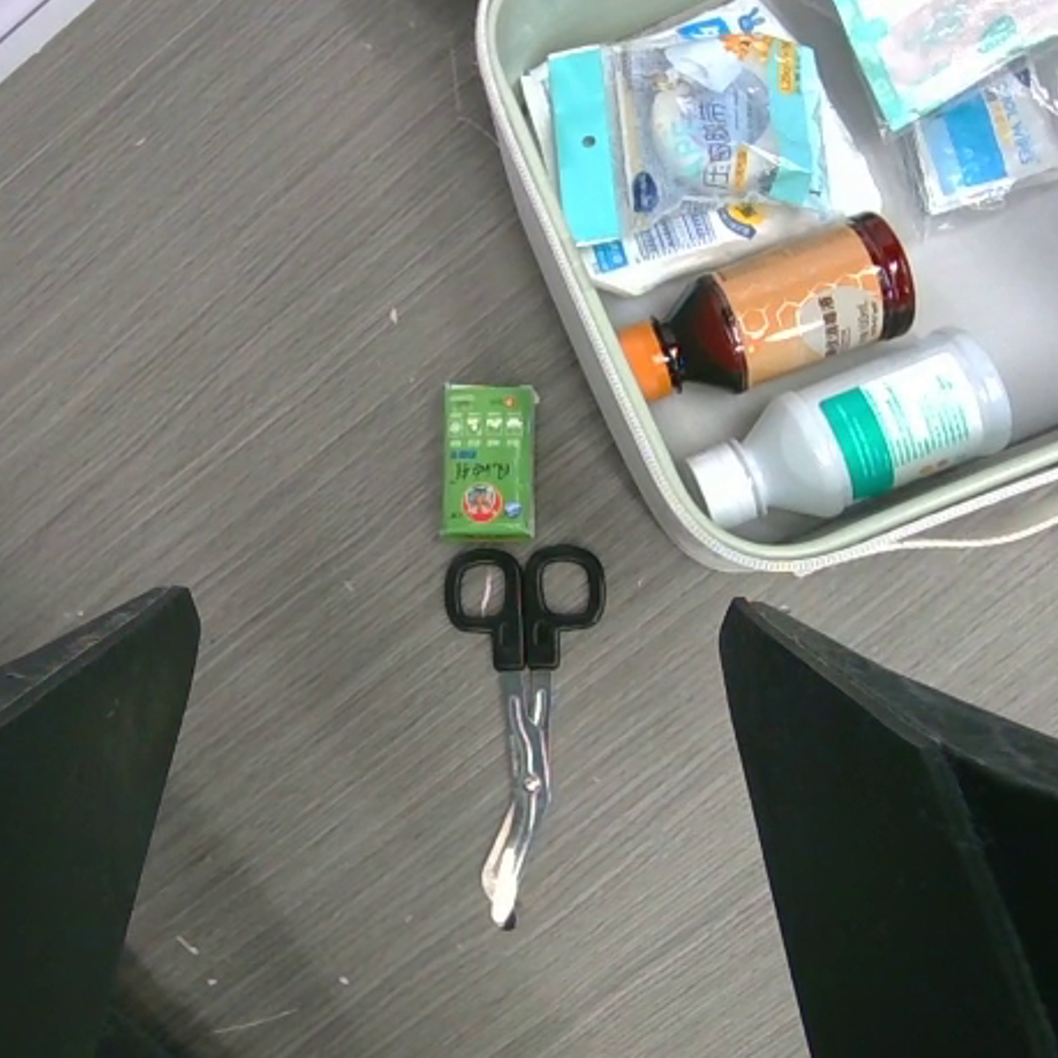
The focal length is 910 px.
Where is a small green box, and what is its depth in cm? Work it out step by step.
Position in the image: (492, 418)
Endpoints: (488, 538), (490, 389)
Size in pixels = √((490 − 488)² + (538 − 389)²) = 149 px
Physical size ≈ 5.7 cm
Distance from the camera = focal length × physical size / size in pixels = 910 × 5.7 / 149 = 34.8 cm
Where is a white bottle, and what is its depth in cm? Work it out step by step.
Position in the image: (840, 441)
Endpoints: (827, 378), (873, 496)
Size in pixels = √((873 − 827)² + (496 − 378)²) = 127 px
Physical size ≈ 4.2 cm
Distance from the camera = focal length × physical size / size in pixels = 910 × 4.2 / 127 = 30.1 cm
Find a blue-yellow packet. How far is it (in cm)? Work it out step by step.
Position in the image: (669, 118)
Endpoints: (556, 148), (819, 111)
Size in pixels = √((819 − 556)² + (148 − 111)²) = 266 px
Physical size ≈ 9.2 cm
Distance from the camera = focal length × physical size / size in pixels = 910 × 9.2 / 266 = 31.5 cm
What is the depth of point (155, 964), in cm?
36.9
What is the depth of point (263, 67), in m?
0.394
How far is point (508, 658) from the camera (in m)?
0.350
